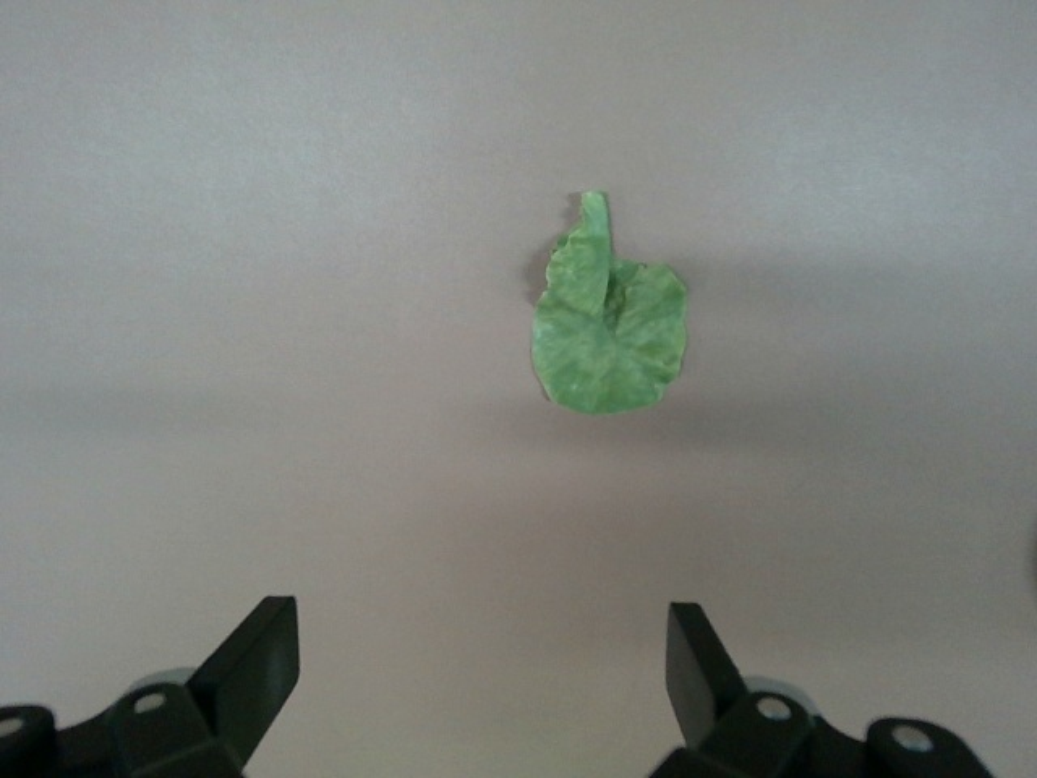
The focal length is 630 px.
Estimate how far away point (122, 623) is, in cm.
47.8
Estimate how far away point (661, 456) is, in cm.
45.6
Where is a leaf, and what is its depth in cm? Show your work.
Position in the image: (610, 336)
Endpoints: (546, 290), (683, 327)
Size in pixels = sqrt((683 - 546)**2 + (327 - 290)**2) = 142 px
Actual size ~ 9.7 cm
Distance = focal length * actual size / size in pixels = 630 * 9.7 / 142 = 43.0 cm
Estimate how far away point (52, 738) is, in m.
0.103
